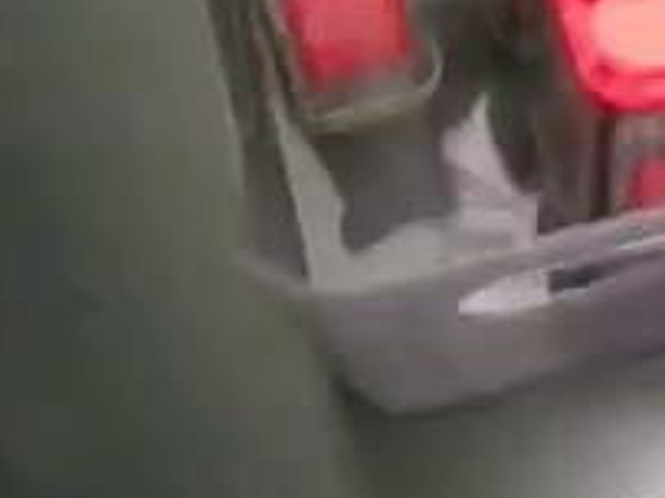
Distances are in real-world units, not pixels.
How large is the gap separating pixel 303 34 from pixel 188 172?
0.209 ft

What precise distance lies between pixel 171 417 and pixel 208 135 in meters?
0.10

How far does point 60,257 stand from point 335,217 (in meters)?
0.08

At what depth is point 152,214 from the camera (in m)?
0.34

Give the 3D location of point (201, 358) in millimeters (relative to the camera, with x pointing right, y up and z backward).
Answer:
(-35, -31, -311)

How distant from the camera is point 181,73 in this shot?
367 mm

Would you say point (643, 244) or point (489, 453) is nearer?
point (643, 244)

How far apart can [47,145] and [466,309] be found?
17.7 centimetres

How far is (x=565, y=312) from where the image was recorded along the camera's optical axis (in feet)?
0.81

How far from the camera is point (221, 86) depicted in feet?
1.19

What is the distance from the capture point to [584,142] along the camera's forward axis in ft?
0.83

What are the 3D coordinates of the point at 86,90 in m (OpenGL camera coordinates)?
(-0.074, 0.049, -0.371)

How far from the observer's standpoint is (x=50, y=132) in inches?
14.33

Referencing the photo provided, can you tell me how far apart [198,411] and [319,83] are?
9.9cm

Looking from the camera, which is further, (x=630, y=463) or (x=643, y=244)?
(x=630, y=463)

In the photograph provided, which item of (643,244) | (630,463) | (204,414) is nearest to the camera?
(643,244)

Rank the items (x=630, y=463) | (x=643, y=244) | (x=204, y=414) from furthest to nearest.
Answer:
(x=204, y=414)
(x=630, y=463)
(x=643, y=244)

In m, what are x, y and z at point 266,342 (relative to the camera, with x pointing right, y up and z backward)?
(-0.017, -0.027, -0.309)

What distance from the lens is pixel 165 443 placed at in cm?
29.9

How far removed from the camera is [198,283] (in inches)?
12.77

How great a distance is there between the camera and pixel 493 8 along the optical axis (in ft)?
1.14

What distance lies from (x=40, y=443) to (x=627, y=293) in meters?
0.16
